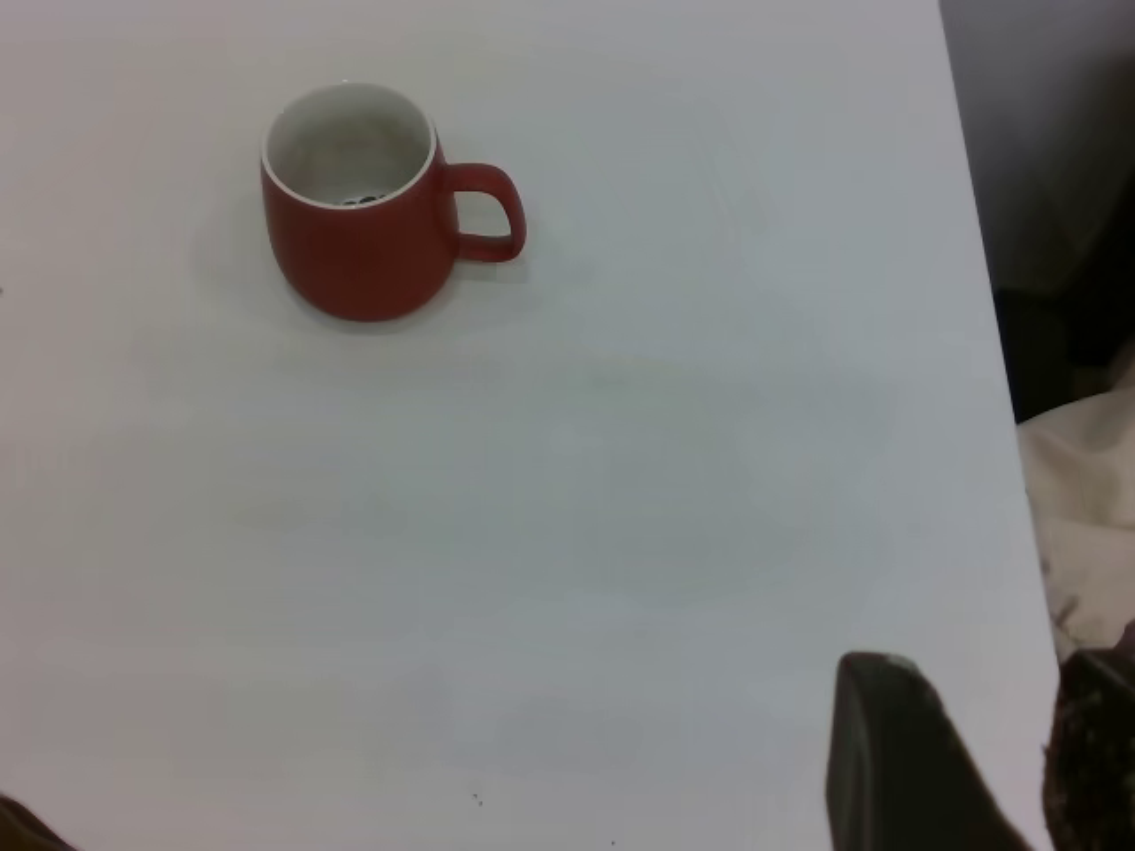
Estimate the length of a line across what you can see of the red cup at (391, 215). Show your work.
True size ≈ 10.9 cm
Opposite edges: (324, 87), (432, 294)
Apparent size = √((432 − 324)² + (294 − 87)²) = 233 px
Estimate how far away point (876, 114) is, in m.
0.62
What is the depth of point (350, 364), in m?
0.53
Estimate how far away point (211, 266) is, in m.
0.55
